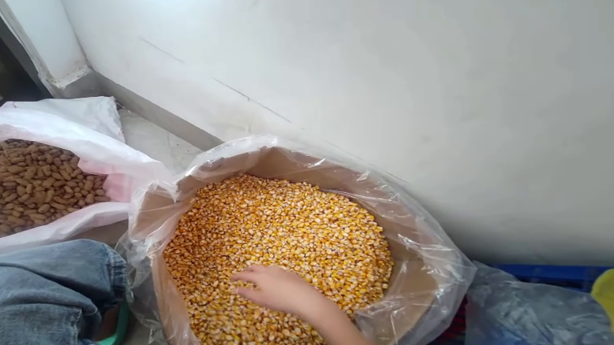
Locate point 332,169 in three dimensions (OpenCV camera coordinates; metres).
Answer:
(0.039, -0.005, 0.492)

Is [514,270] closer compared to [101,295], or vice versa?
[101,295]

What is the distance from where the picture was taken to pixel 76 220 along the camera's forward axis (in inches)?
12.38

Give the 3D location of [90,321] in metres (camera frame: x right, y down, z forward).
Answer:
(-0.221, 0.210, 0.182)

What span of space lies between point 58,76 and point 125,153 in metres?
0.395

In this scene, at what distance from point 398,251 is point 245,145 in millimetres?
405

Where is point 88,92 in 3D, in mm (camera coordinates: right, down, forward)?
(-576, -302, 572)

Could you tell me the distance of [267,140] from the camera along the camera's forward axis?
434 mm

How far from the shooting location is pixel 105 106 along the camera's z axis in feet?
1.833

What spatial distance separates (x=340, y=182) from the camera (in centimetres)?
53.4

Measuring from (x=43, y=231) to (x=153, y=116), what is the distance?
0.502 m

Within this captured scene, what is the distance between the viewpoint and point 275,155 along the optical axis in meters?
0.441

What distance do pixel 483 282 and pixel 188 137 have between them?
0.749 m

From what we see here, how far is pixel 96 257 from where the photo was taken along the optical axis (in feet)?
0.906

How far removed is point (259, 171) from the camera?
0.531 meters

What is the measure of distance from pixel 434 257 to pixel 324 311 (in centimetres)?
29.2

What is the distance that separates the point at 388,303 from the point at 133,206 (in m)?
0.445

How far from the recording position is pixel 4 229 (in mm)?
309

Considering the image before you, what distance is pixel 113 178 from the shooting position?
1.413 ft
